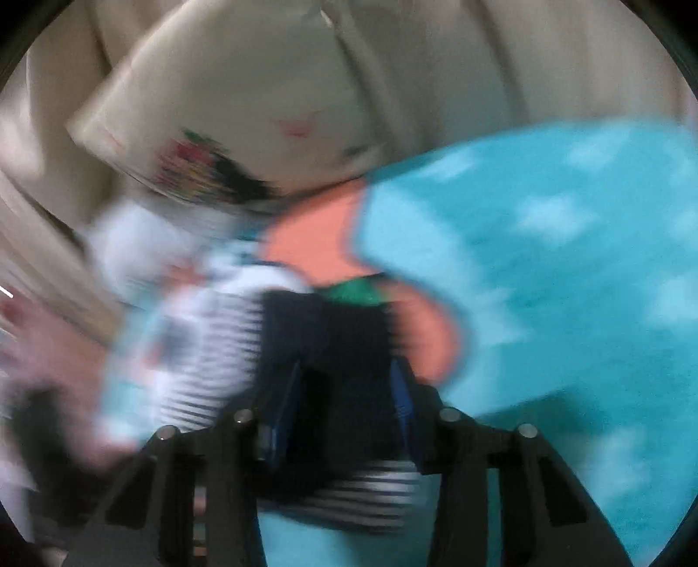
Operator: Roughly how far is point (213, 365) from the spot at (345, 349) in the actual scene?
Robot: 15.5 cm
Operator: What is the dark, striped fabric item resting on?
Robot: A blue sheet with pale stars.
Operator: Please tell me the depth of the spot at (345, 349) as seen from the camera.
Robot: 16.2 cm
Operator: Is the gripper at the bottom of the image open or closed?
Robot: It is open.
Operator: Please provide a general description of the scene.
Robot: The blurry image shows a bright blue sheet with pale stars and an orange printed shape, on which dark fabric and black-and-white striped fabric are lying. A light-coloured cushion with a floral design is at the upper left, with beige draped fabric behind it. Black gripper fingers extend into view from the bottom edge.
